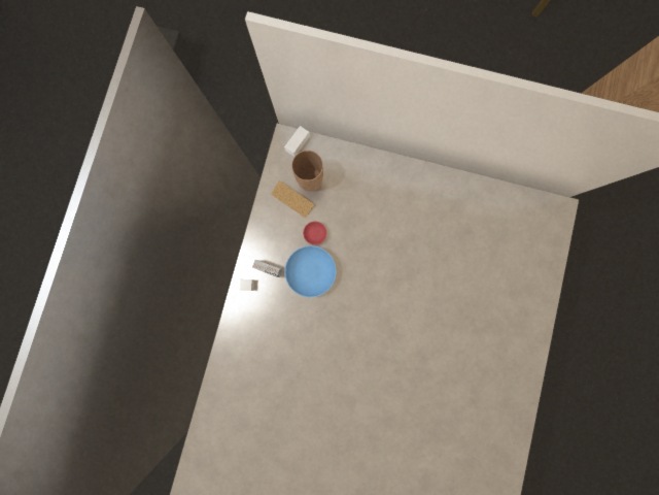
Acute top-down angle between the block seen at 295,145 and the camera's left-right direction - 55 degrees
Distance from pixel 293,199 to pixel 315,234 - 0.143 m
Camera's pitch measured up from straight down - 5 degrees
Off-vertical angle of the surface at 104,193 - 0 degrees
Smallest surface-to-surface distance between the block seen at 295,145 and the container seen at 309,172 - 0.052 m
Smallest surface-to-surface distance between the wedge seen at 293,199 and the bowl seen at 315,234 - 0.031 m
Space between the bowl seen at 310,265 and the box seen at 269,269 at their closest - 0.013 m
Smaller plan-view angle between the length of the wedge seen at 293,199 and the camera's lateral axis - 35 degrees
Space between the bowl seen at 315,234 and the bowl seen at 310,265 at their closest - 0.014 m
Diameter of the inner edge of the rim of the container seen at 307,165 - 0.093 m
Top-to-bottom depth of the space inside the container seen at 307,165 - 0.143 m
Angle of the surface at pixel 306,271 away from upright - 90 degrees
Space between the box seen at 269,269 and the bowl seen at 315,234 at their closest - 0.123 m
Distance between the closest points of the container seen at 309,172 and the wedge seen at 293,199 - 0.023 m
